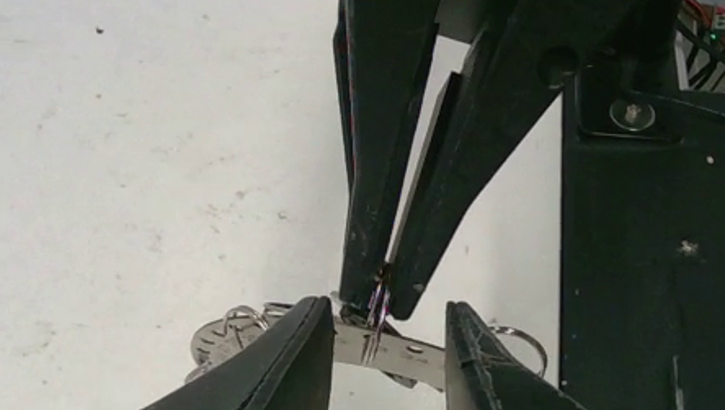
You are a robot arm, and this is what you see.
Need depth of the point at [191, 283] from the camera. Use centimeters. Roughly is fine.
Approx. 44 cm.
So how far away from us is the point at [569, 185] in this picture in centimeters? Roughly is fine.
Approx. 45 cm.
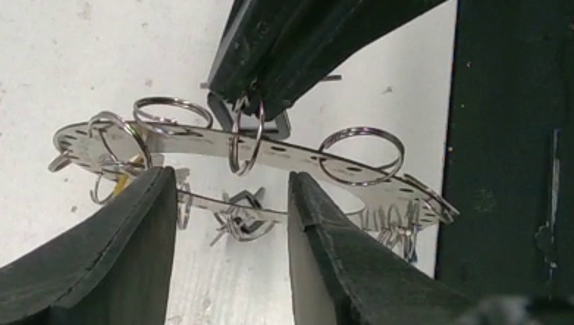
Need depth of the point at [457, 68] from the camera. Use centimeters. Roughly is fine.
Approx. 41 cm.
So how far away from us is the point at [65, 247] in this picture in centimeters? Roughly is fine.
Approx. 9 cm.
